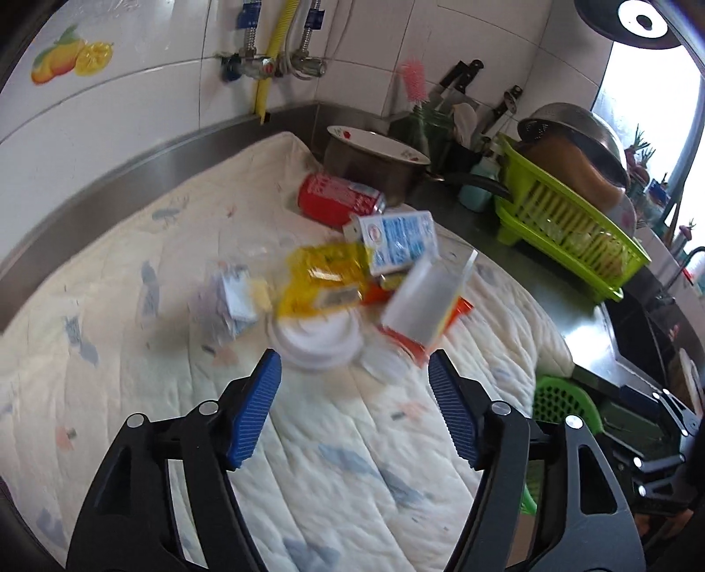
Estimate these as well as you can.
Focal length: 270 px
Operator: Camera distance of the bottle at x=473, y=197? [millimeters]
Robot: 528 millimeters.
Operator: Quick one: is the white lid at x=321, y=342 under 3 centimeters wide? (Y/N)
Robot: N.
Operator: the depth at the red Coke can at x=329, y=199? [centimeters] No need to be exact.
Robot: 33 centimeters.
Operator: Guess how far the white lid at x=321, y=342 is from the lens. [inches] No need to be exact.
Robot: 9 inches.
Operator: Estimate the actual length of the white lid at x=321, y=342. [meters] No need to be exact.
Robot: 0.08 meters.
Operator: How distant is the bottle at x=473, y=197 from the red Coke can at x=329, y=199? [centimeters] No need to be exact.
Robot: 36 centimeters.
